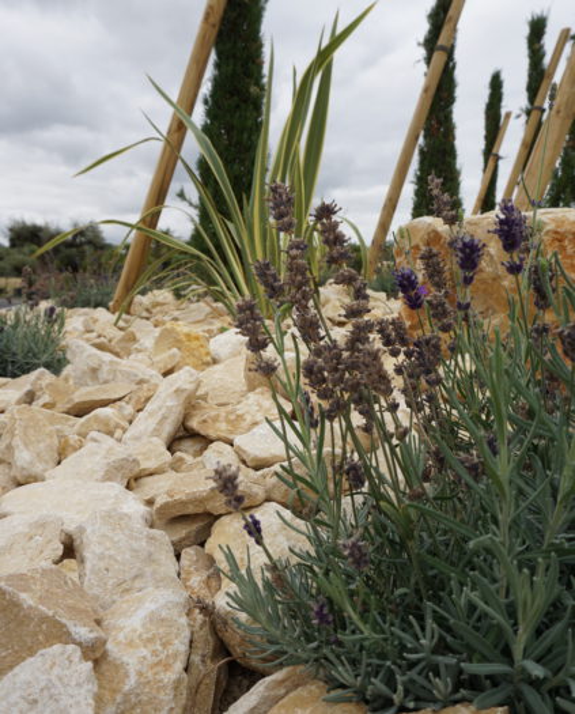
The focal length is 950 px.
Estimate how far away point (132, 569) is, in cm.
169.7
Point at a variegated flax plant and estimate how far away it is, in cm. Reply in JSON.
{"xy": [253, 210], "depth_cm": 262.9}
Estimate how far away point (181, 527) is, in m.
1.78
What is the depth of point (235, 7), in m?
3.43
